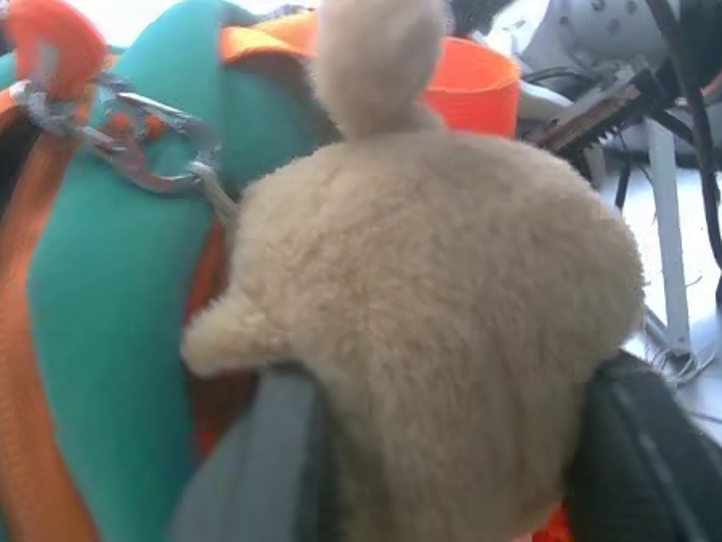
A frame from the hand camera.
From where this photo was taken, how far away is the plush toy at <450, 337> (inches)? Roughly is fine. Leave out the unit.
3

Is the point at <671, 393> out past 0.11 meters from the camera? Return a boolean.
false

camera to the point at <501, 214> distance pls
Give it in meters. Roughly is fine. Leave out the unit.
0.08

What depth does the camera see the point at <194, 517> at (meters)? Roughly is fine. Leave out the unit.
0.06

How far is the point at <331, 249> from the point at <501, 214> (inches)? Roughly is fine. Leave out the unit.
1

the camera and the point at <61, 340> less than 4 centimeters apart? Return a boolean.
false

